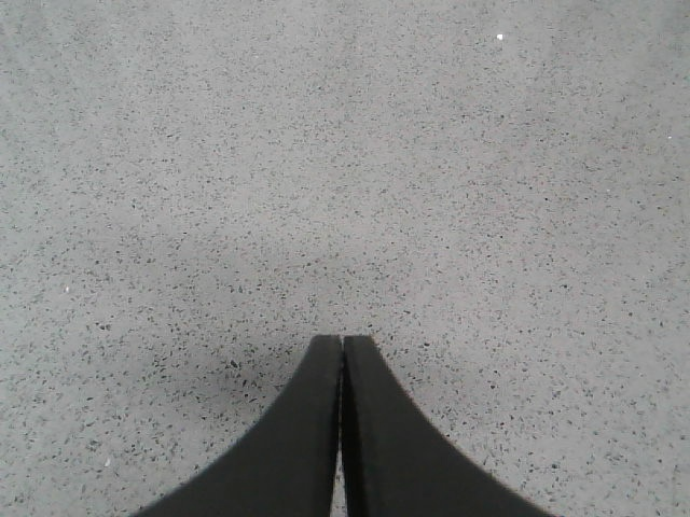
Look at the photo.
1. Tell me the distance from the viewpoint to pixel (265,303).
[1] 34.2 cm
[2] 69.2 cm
[1] 34.2 cm
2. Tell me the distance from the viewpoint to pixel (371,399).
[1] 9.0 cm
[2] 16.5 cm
[1] 9.0 cm
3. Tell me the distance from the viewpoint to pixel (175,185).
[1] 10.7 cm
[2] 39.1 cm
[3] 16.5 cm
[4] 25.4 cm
[2] 39.1 cm
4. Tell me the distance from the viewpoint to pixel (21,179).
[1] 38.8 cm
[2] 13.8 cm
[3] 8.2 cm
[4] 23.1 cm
[1] 38.8 cm
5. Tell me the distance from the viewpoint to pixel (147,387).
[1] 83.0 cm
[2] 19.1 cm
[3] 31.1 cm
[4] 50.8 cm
[3] 31.1 cm
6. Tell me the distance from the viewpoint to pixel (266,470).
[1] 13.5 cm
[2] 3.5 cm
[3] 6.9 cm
[3] 6.9 cm
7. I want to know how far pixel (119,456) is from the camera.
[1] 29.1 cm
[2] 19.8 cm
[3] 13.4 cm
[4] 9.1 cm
[1] 29.1 cm
